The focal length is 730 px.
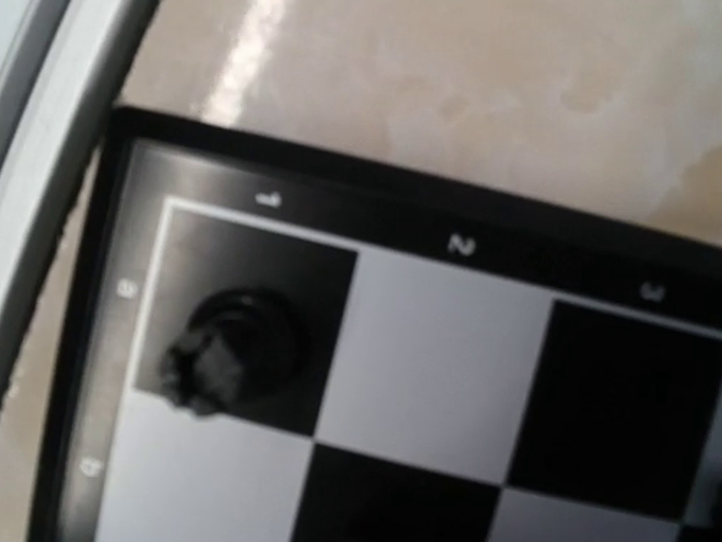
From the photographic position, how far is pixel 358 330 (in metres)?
0.12

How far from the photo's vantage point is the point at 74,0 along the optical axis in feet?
0.43

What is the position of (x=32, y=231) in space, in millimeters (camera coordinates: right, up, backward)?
(-64, 8, -136)

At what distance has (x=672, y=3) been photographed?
12.7 cm

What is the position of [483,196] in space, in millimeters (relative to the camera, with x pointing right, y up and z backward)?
(19, 12, -115)

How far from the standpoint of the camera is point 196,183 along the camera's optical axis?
0.384 feet

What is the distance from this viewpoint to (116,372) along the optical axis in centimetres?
11.9

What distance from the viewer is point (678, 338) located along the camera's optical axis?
0.11m

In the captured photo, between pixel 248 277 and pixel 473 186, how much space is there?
0.04 m

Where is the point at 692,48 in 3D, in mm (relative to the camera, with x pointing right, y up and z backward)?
(62, 41, -127)

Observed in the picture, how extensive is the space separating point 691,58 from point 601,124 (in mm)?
22

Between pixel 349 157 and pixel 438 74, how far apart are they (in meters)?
0.03

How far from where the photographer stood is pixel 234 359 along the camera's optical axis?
0.297 ft

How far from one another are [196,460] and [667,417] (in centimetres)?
7.8

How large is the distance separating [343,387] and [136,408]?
3.5 cm

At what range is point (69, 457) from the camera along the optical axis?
120 millimetres

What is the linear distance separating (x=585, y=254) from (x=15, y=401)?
11.1 cm

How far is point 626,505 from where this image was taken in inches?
4.54
